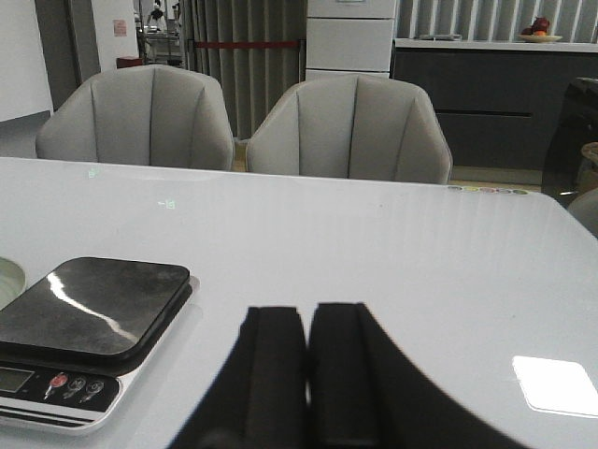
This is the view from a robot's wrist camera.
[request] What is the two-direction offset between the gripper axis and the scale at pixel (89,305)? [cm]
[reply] The sideways and vertical offset from the gripper's axis to the scale at pixel (89,305) is 18.7 cm left and 14.8 cm down.
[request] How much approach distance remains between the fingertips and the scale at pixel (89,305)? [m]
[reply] It's 0.255 m.
